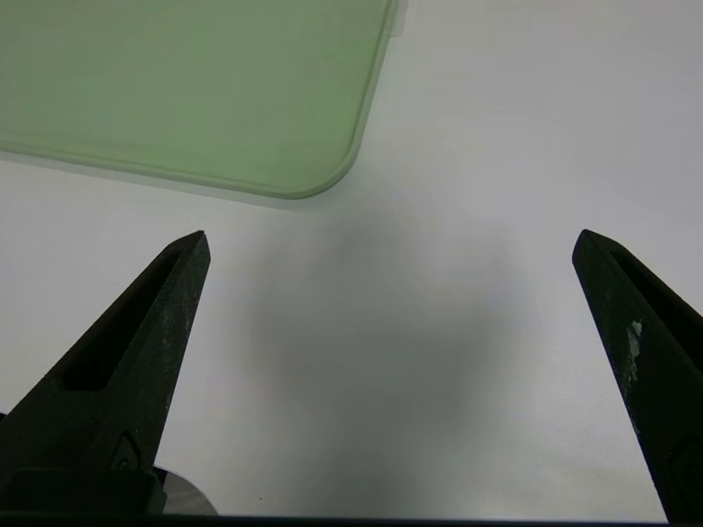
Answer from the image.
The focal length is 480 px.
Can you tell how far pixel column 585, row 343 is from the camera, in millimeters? 207 millimeters
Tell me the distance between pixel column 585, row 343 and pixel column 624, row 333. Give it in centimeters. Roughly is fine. 12 centimeters
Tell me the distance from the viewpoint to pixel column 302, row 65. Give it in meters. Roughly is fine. 0.27 meters
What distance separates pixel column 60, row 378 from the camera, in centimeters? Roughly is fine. 7 centimeters
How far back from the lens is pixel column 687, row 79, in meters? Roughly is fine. 0.23 meters
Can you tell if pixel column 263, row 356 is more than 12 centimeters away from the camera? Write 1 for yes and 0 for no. 1
